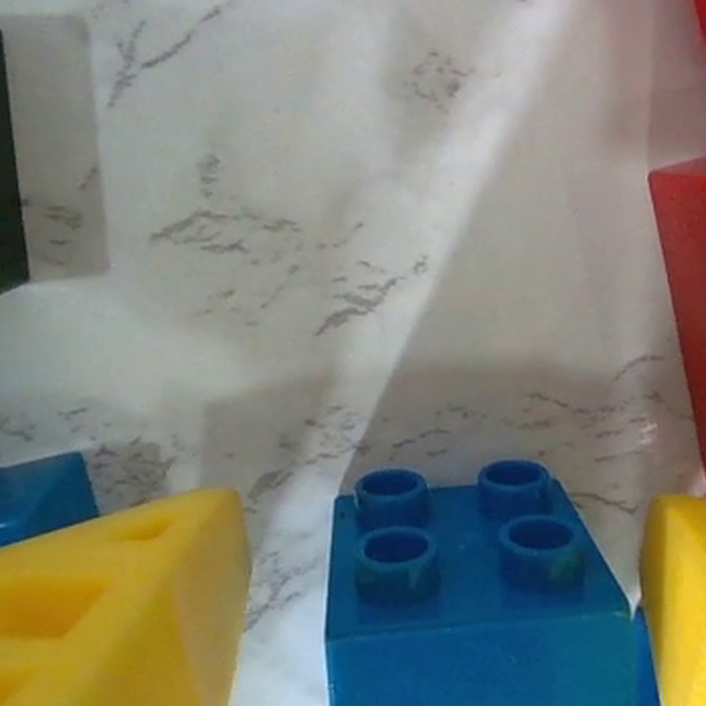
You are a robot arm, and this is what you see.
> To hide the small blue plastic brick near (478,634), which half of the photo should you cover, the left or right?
Right.
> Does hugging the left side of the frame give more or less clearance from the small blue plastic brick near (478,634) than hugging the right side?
More.
